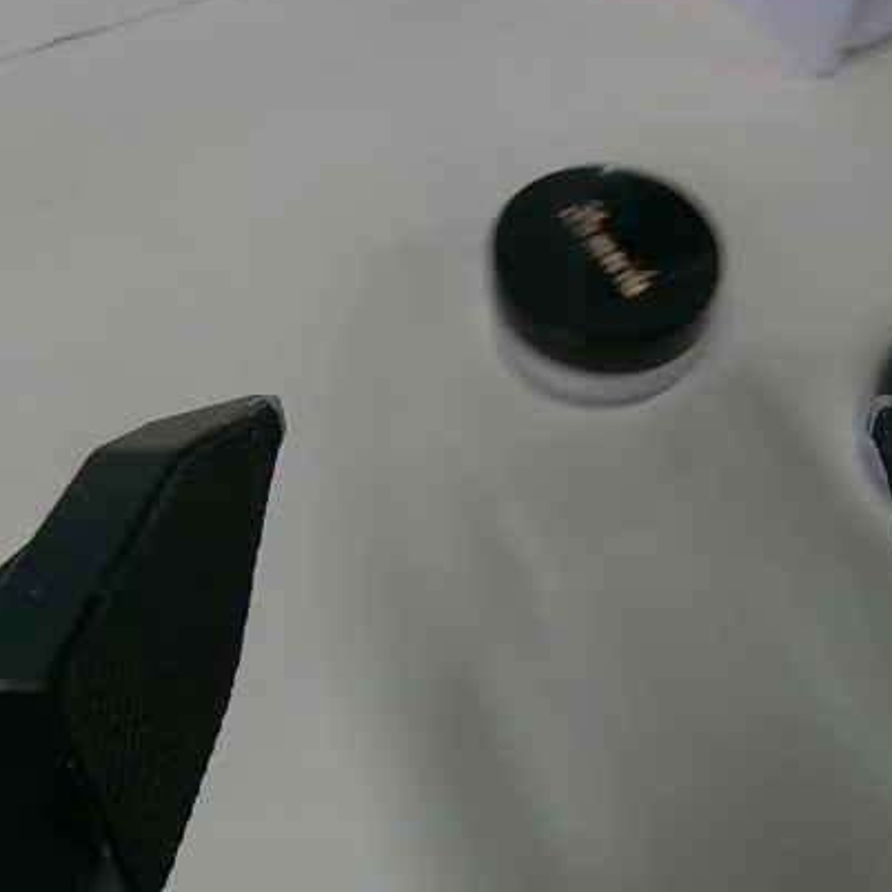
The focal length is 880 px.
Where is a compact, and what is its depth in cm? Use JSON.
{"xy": [602, 254], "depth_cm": 19.7}
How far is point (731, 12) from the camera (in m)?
0.29
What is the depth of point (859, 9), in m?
0.24
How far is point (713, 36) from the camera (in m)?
0.28
